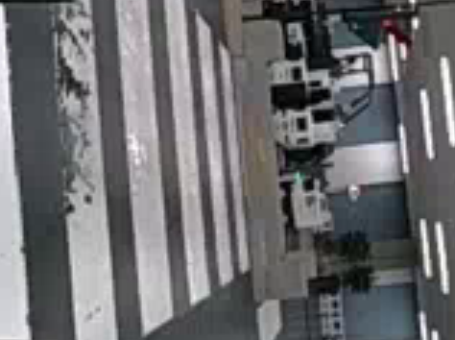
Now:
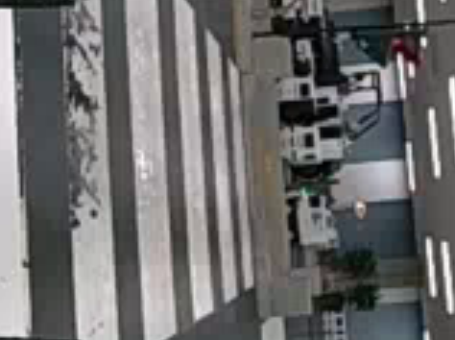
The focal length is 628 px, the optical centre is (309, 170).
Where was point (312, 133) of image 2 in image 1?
[305, 117]
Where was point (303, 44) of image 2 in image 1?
[294, 27]
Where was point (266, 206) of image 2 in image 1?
[260, 190]
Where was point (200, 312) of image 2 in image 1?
[196, 296]
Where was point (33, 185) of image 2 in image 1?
[26, 173]
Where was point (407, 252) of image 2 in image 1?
[401, 233]
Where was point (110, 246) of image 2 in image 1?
[105, 231]
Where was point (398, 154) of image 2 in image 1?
[391, 136]
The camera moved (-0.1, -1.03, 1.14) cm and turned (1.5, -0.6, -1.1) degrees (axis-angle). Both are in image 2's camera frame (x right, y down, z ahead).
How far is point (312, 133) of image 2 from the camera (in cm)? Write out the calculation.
Match in image 1: (305, 117)
Lens distortion: small
Without the rotation = (305, 117) rotated by (-1.5, 0.6, 1.1) degrees = (312, 134)
Disparity in y = 134 - 133 = 1 px, too small to triangulate
Estimated depth ≈ 944.0 cm
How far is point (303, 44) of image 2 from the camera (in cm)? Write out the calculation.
Match in image 1: (294, 27)
Lens distortion: small
Without the rotation = (294, 27) rotated by (-1.5, 0.6, 1.1) degrees = (303, 44)
Disparity in x = 303 - 303 = 0 px, too small to triangulate
Estimated depth ≈ 928.1 cm
